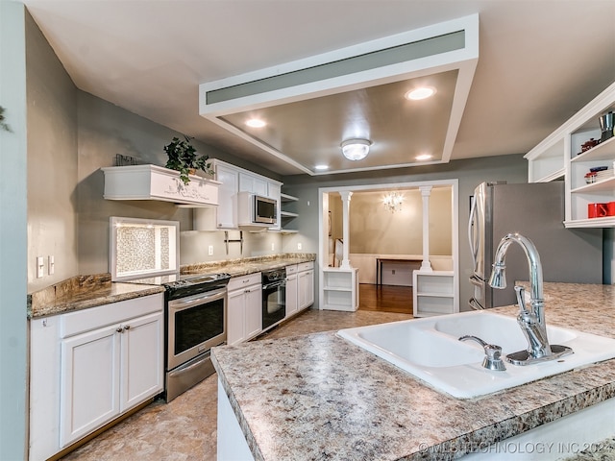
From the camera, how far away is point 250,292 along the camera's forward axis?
11.6ft

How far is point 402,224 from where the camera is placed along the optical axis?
811cm

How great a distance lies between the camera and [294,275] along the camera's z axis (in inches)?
183

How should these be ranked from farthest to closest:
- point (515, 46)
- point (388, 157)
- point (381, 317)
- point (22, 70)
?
point (381, 317) → point (388, 157) → point (515, 46) → point (22, 70)

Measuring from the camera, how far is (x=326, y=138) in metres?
3.21

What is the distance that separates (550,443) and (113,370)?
89.0 inches

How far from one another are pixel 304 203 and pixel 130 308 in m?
3.81

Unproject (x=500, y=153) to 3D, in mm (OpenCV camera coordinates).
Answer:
(2701, -1085, 4273)

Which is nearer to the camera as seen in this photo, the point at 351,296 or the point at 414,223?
the point at 351,296

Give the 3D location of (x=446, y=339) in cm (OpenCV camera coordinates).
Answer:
(54, 42, 118)

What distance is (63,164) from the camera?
2.12 meters

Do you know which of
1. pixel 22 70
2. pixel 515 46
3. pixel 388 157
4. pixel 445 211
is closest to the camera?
pixel 22 70

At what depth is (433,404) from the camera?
71 cm

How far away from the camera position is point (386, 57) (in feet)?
5.91

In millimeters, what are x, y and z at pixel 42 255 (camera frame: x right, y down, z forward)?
(-1543, 148, 1776)

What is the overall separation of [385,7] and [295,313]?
4.04 metres

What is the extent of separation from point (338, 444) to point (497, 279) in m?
0.79

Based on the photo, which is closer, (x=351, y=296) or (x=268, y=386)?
(x=268, y=386)

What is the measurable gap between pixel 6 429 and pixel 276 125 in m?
2.62

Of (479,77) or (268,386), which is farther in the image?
(479,77)

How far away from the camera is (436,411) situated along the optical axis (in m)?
0.68

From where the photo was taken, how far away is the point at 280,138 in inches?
125

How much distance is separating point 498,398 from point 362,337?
55 centimetres
